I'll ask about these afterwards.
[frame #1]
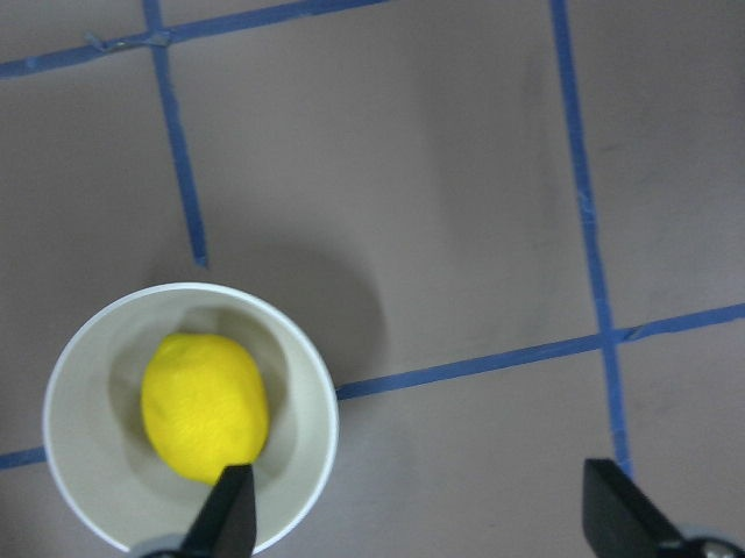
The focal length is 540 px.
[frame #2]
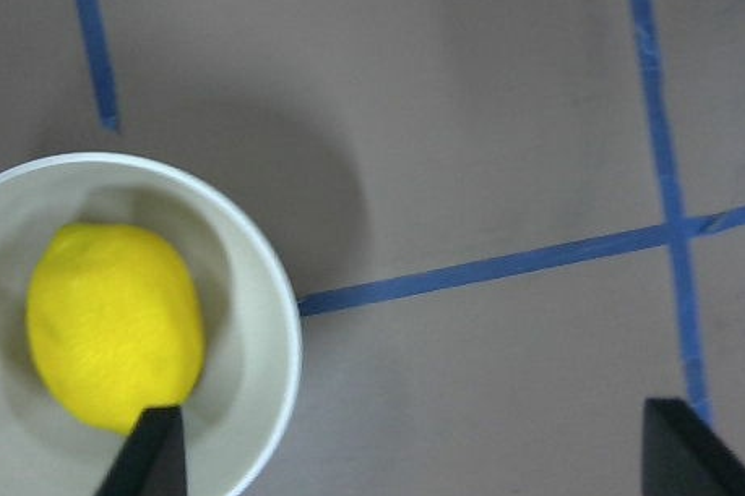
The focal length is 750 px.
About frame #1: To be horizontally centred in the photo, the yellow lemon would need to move right.
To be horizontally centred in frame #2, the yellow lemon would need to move right.
